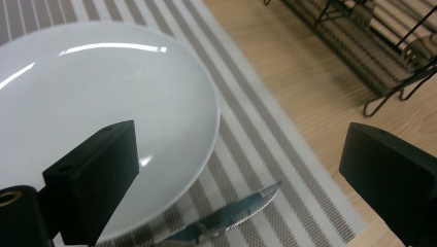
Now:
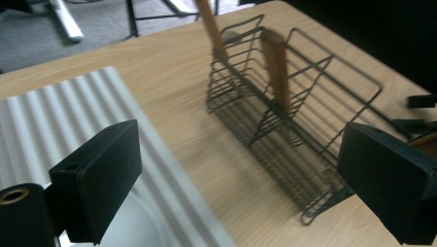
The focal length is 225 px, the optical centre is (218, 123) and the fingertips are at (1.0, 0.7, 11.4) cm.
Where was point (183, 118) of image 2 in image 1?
[237, 4]
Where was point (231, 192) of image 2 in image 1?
[286, 74]
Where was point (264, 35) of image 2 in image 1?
out of view
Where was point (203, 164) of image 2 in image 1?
[257, 44]
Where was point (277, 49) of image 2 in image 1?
out of view
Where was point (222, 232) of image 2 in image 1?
[275, 104]
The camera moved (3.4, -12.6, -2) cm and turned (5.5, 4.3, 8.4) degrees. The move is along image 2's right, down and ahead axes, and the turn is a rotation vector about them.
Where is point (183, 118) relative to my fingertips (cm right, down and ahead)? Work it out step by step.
In image 1: (237, 4)
Lens distortion: small
Corrected for the turn = (237, 4) rotated by (-5.5, -4.3, -8.4) degrees = (204, 30)
Disparity in y = 30 - 118 = -88 px
Pixels from centre = 30 - 123 = -93 px
Depth = (focal length * move down - pixels from centre * move ahead) / disparity = (225 * (-12.6) - (-93) * (-2)) / (-88) = (-2835 - 186) / (-88) = -3021 / (-88) = 34.3 cm
Right of the camera = (x - centre x) * depth / focal length = (183 - 218) * 34.3 / 225 = -5.3 cm
Down from the camera = (y - centre y) * depth / focal length = (118 - 123) * 34.3 / 225 = -0.8 cm
Offset = (right, down, depth) - fingertips = (-5.3, -0.8, 34.3) - (1.0, 0.7, 11.4) = (-6.3, -1.5, 22.9) cm
Between the fingers? no
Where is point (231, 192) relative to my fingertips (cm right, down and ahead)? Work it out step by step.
In image 1: (286, 74)
Lens distortion: small
Corrected for the turn = (286, 74) rotated by (-5.5, -4.3, -8.4) degrees = (261, 89)
Disparity in y = 89 - 192 = -103 px
Pixels from centre = 89 - 123 = -34 px
Depth = (focal length * move down - pixels from centre * move ahead) / disparity = (225 * (-12.6) - (-34) * (-2)) / (-103) = (-2835 - 68) / (-103) = -2903 / (-103) = 28.2 cm
Right of the camera = (x - centre x) * depth / focal length = (231 - 218) * 28.2 / 225 = 1.6 cm
Down from the camera = (y - centre y) * depth / focal length = (192 - 123) * 28.2 / 225 = 8.6 cm
Offset = (right, down, depth) - fingertips = (1.6, 8.6, 28.2) - (1.0, 0.7, 11.4) = (0.6, 7.9, 16.8) cm
Between the fingers? no
